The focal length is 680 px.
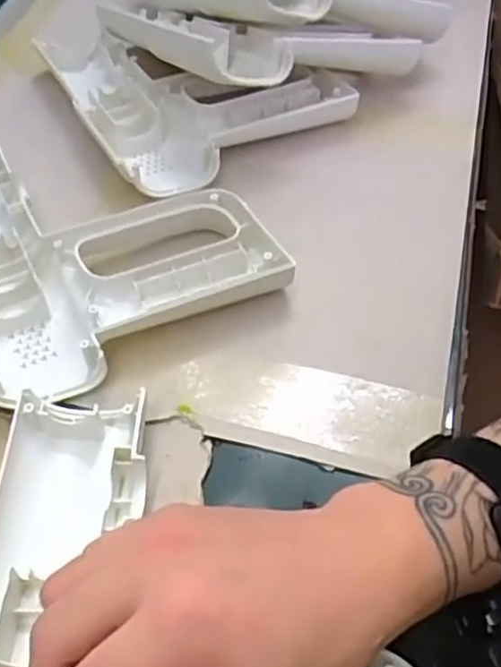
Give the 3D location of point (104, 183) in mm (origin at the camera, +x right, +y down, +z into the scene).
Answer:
(-106, -108, 487)

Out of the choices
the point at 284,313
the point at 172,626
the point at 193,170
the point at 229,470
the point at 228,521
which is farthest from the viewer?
the point at 193,170

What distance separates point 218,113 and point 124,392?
22.7cm

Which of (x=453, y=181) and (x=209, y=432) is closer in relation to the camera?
(x=209, y=432)

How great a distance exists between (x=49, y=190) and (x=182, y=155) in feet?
0.35

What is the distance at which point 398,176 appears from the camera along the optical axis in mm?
487

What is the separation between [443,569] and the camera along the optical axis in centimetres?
24.6

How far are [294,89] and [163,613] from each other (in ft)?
1.32

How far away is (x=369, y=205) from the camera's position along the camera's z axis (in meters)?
0.47

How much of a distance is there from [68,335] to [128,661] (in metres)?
0.22

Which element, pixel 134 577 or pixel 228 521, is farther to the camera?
pixel 228 521

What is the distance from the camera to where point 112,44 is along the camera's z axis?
1.835 feet

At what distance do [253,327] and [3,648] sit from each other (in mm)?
207

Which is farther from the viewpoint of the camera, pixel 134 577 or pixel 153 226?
pixel 153 226

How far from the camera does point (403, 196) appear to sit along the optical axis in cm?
47.8

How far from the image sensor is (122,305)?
0.39 metres

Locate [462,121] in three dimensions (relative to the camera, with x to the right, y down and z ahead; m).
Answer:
(0.167, -0.168, 0.537)

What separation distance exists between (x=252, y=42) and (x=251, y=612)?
1.387ft

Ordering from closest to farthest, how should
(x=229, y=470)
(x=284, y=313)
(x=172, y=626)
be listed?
(x=172, y=626) → (x=229, y=470) → (x=284, y=313)

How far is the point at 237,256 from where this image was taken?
1.324 ft

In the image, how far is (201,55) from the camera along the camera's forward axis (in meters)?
0.44

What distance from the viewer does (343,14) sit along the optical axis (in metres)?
0.51

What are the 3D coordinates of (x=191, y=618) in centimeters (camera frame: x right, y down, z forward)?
(-1.8, 8.5, 20.6)
